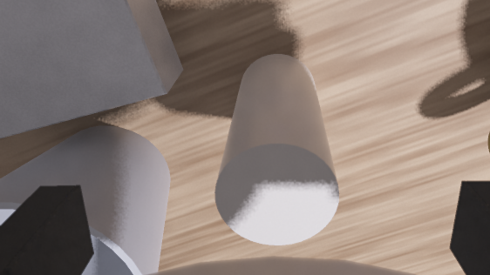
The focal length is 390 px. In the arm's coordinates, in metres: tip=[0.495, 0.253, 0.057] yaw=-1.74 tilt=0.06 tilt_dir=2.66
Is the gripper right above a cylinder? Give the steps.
Cylinder: pixel (277, 157)
Where the gripper would land: (273, 181)
Error right in the image ≈ 0.001 m
Error up in the image ≈ 0.008 m
Image right, in the arm's axes = (cos(yaw), sin(yaw)) = (cos(-1.74), sin(-1.74)) = (-0.168, -0.986)
Image up, in the arm's axes = (-sin(yaw), cos(yaw)) = (0.986, -0.168)
Move = error right × image right + error up × image up = 0.001 × (-0.168, -0.986) + 0.008 × (0.986, -0.168) = (0.008, -0.002) m
Target = tip + move = (0.495, 0.253) + (0.008, -0.002) = (0.503, 0.251) m
Distance to move = √(0.008² + (-0.002)²) = 0.008 m
Lined up (within 0.02 m)? 0.008 < 0.02, so yes
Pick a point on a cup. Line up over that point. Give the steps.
Cup: pixel (111, 197)
Where the gripper would land: (273, 181)
Error right in the image ≈ -0.065 m
Error up in the image ≈ -0.027 m
Image right, in the arm's axes = (cos(yaw), sin(yaw)) = (cos(-1.74), sin(-1.74)) = (-0.168, -0.986)
Image up, in the arm's axes = (-sin(yaw), cos(yaw)) = (0.986, -0.168)
Move = error right × image right + error up × image up = -0.065 × (-0.168, -0.986) + (-0.027) × (0.986, -0.168) = (-0.016, 0.069) m
Target = tip + move = (0.495, 0.253) + (-0.016, 0.069) = (0.479, 0.322) m
Distance to move = √((-0.016)² + 0.069²) = 0.071 m
Lined up to begin with (within 0.02 m)? 0.071 ≥ 0.02, so no
